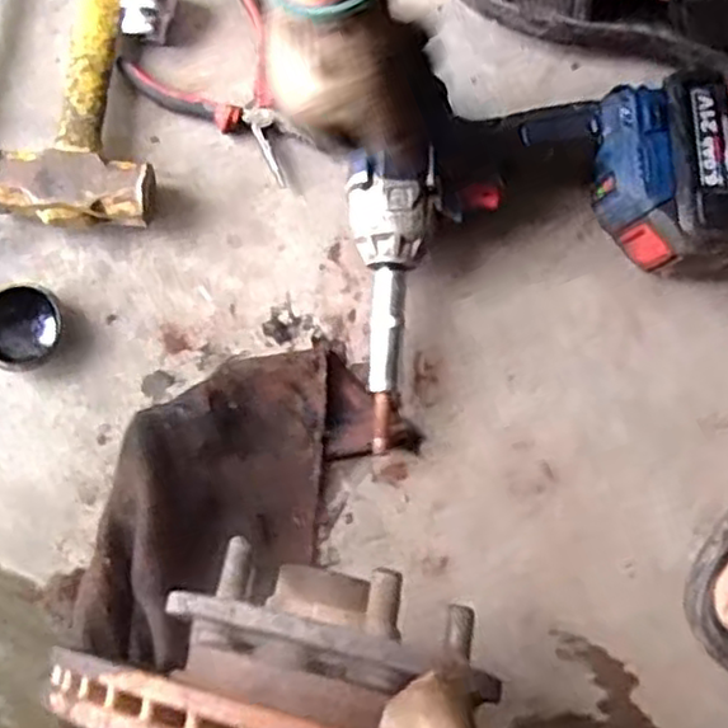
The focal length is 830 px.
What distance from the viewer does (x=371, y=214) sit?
53.1cm

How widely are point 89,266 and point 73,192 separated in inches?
2.20

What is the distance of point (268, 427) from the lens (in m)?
0.542

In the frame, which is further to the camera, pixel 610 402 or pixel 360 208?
pixel 610 402

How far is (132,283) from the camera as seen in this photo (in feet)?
1.813

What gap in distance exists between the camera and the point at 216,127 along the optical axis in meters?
0.569

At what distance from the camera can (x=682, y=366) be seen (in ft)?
1.976

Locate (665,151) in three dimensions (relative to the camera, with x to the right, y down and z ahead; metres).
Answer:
(0.182, -0.134, 0.540)

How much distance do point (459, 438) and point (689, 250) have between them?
18.3 cm

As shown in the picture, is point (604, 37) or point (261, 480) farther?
point (604, 37)

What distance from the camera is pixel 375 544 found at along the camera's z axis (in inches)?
21.94

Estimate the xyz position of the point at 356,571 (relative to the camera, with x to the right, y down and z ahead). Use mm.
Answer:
(-9, 128, 554)

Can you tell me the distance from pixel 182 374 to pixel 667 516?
32.6 centimetres

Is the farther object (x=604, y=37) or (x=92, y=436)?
(x=604, y=37)

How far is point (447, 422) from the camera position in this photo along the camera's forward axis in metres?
0.576

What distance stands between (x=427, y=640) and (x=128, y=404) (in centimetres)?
24.0

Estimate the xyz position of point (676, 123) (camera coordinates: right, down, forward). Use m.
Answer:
(0.190, -0.152, 0.541)

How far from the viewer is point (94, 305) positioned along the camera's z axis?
0.548 m

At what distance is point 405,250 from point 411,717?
30.6cm

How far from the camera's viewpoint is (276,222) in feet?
1.872

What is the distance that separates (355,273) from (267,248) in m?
0.063
